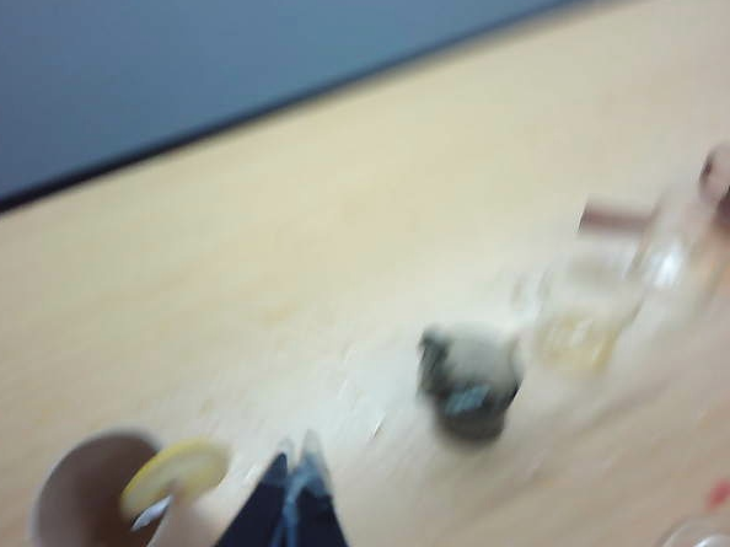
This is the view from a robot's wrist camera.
[request] Which way is the lemon slice from the gripper, left or right?
[reply] Left, I think.
[request] you need to point at the beige paper cup - up or down in your camera picture?
[reply] Looks like down.
[request] Need the left-right offset of the beige paper cup wrt the fingertips.
[reply] Probably 14.0 cm left.
